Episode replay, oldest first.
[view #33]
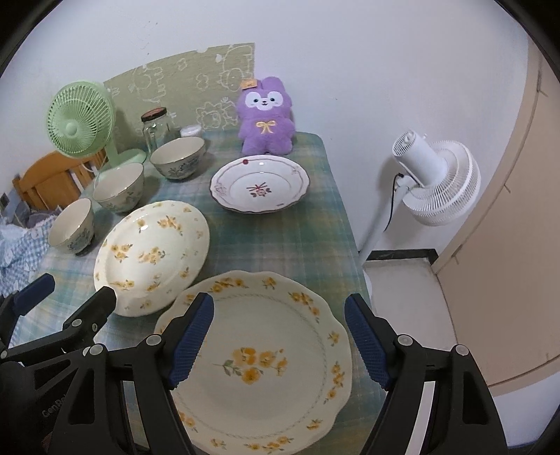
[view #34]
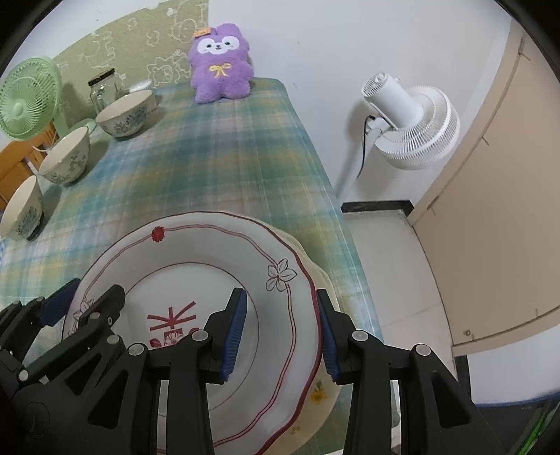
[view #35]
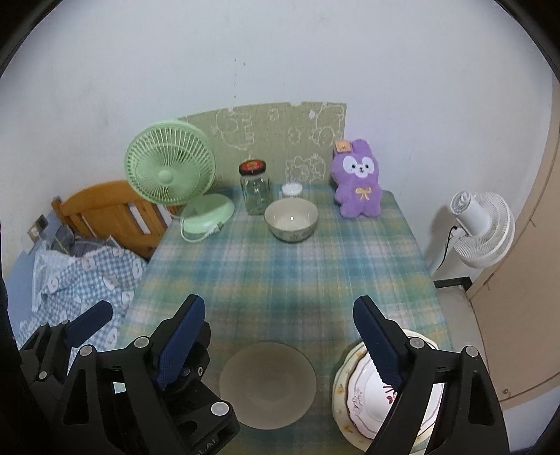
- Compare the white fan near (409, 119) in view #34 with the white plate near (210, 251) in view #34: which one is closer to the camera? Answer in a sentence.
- For the white fan near (409, 119) in view #34 versus the white plate near (210, 251) in view #34, closer to the camera is the white plate.
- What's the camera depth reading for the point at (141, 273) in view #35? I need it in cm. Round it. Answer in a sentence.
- In camera coordinates, the point at (141, 273) in view #35 has a depth of 79 centimeters.
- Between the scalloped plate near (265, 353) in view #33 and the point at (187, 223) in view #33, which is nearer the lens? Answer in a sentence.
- Measured from the camera, the closer of the point at (187, 223) in view #33 and the scalloped plate near (265, 353) in view #33 is the scalloped plate near (265, 353) in view #33.
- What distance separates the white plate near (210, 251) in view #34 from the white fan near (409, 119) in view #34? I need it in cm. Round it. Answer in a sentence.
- Measured point to point, the white plate near (210, 251) in view #34 and the white fan near (409, 119) in view #34 are 56 centimeters apart.
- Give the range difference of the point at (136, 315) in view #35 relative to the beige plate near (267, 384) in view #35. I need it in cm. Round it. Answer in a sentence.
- From the viewpoint, the point at (136, 315) in view #35 is farther than the beige plate near (267, 384) in view #35 by approximately 15 centimeters.
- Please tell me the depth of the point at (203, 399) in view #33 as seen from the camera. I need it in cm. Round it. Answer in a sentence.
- The z-distance from the camera to the point at (203, 399) in view #33 is 17 centimeters.
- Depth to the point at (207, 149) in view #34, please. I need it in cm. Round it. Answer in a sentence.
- Relative to the camera, the point at (207, 149) in view #34 sits at a depth of 29 centimeters.
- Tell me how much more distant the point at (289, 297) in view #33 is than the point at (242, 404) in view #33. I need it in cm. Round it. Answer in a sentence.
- Subtracting the depth of the point at (242, 404) in view #33 from that of the point at (289, 297) in view #33 gives 7 centimeters.
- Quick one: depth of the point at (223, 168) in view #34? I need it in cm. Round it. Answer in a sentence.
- Looking through the camera, the point at (223, 168) in view #34 is about 27 centimeters away.
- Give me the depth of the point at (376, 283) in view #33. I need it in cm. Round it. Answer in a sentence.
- The point at (376, 283) in view #33 lies at roughly 107 centimeters from the camera.
